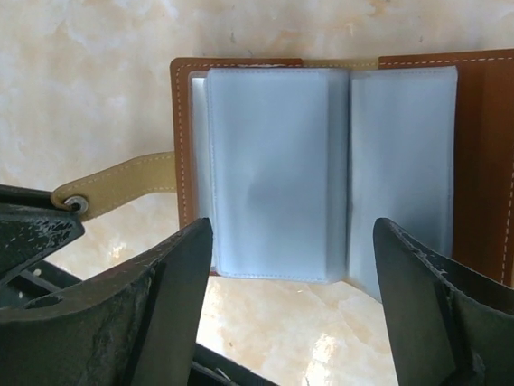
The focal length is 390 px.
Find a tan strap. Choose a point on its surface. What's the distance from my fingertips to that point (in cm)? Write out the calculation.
Where the fingertips would meet: pixel (292, 225), depth ≈ 14.9 cm
Tan strap: pixel (138, 177), depth ≈ 18.1 cm
Ahead = object depth - fingertip depth = 18.1 - 14.9 = 3.2 cm
Right of the fingertips ≈ -7.2 cm
Down from the fingertips ≈ -1.8 cm
Distance = √(ahead² + right² + down²) = √(3.2² + (-7.2)² + (-1.8)²) = 8.1 cm
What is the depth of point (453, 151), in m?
0.132
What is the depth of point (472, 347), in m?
0.066
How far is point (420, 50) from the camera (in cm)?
16.0
